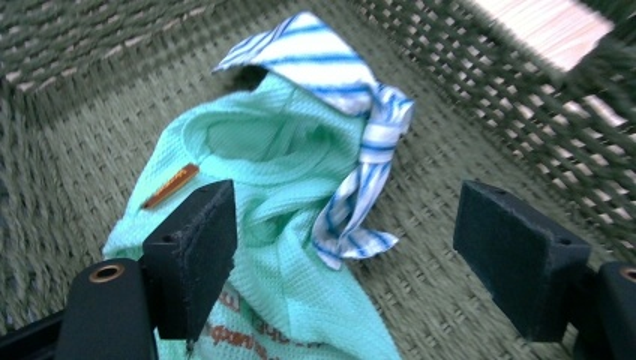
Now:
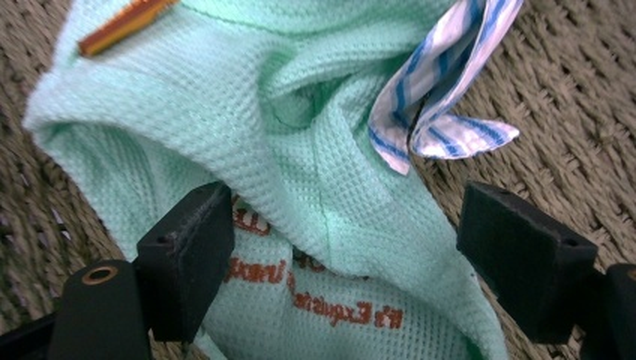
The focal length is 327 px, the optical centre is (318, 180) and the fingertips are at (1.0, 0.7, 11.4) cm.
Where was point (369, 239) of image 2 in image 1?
[316, 315]
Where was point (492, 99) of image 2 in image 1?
[381, 227]
